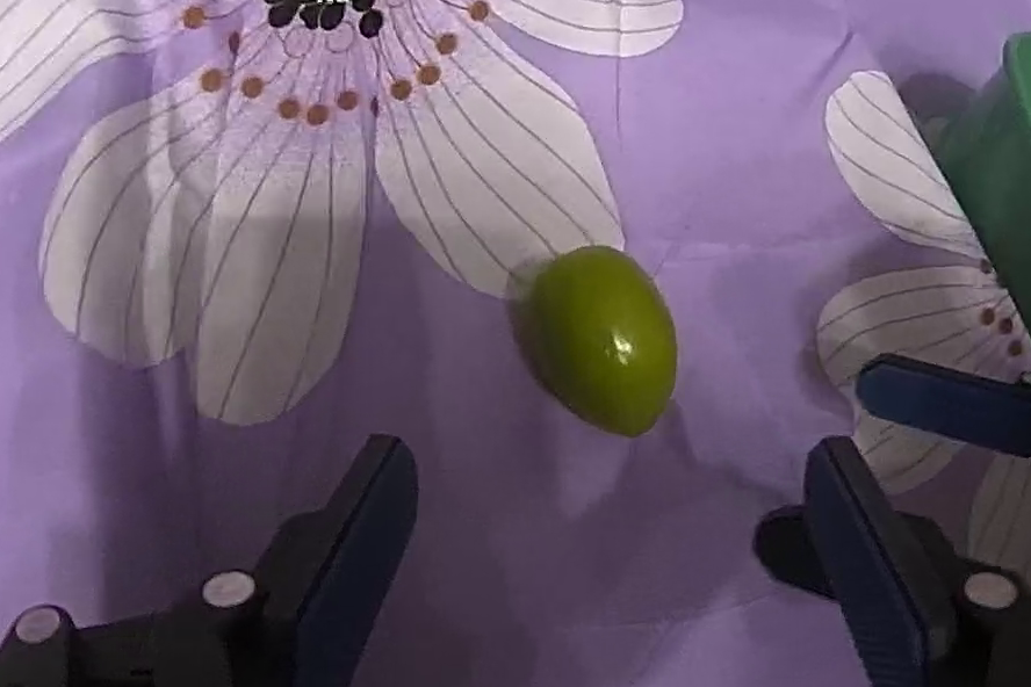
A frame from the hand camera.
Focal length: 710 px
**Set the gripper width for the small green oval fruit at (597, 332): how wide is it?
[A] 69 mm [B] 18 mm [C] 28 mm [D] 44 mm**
[D]

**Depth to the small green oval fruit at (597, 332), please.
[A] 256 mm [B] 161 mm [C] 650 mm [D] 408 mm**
[B]

